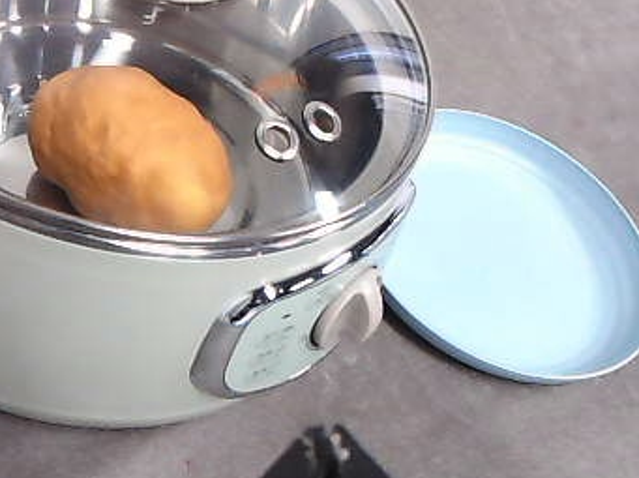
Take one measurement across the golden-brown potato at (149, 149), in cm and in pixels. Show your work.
Actual size ≈ 8.3 cm
Edge pixels: (29, 149), (229, 149)
Apparent size = 229 − 29 = 200 px
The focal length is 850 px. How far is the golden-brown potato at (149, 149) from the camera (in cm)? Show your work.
Depth = focal length × actual size ÷ apparent size = 850 × 8.3 ÷ 200 = 35.3 cm
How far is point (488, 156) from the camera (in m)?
0.56
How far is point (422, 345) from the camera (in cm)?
45.1
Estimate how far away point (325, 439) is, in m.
0.12
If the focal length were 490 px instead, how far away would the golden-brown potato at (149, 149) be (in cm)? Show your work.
Depth = focal length × actual size ÷ apparent size = 490 × 8.3 ÷ 200 = 20.3 cm
